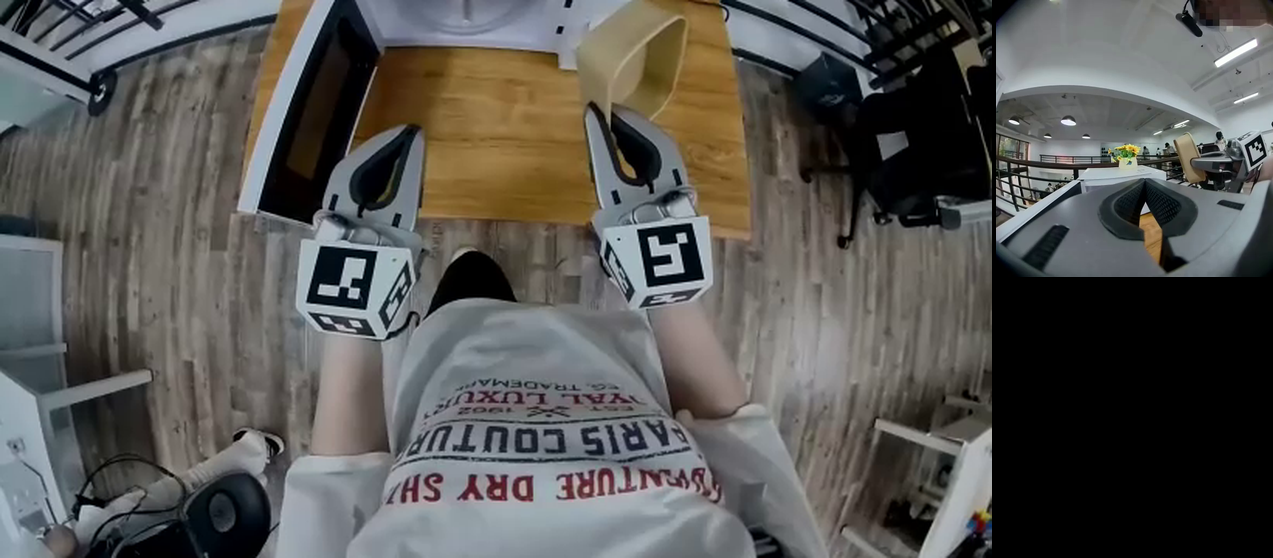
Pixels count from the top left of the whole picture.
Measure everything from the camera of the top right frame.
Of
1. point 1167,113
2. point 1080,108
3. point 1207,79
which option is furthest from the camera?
point 1167,113

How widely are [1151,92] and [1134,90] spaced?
390mm

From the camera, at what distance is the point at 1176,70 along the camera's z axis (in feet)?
6.233

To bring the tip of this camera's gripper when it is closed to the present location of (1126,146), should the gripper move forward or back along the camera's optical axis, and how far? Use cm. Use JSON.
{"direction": "forward", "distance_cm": 43.4}

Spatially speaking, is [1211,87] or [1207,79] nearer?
[1207,79]

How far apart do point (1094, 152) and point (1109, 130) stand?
5.928 ft

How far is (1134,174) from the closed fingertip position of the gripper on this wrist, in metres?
0.325

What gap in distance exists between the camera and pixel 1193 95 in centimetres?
232.1

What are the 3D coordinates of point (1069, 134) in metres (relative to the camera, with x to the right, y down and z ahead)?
(-4.077, -0.253, 4.561)

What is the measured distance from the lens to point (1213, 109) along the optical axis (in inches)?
120.46

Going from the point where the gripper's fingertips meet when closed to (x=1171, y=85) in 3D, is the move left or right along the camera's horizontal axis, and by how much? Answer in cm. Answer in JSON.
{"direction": "right", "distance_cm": 100.2}

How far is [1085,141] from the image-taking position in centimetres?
509.9

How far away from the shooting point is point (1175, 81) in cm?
201.1

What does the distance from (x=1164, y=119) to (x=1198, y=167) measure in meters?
4.976

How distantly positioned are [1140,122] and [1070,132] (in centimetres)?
450.7

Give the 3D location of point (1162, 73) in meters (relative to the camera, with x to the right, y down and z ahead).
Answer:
(0.720, -1.812, 1.833)

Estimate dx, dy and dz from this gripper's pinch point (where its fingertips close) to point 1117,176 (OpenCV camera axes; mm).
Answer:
(-102, 123, 253)

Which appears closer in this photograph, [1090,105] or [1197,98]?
[1197,98]

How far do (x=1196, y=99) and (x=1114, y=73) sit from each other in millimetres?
2888

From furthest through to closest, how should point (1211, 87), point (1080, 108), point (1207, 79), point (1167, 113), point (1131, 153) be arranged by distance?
point (1167, 113) → point (1080, 108) → point (1211, 87) → point (1207, 79) → point (1131, 153)

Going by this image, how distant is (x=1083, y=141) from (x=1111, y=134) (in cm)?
193.2

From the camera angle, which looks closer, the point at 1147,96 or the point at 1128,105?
the point at 1147,96

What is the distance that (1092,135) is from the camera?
510.8cm

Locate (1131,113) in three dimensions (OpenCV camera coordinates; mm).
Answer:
(-196, -1289, 4106)

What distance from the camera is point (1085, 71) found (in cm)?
113.5

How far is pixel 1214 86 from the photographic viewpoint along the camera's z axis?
1969 millimetres

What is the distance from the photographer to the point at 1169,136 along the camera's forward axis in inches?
223.69
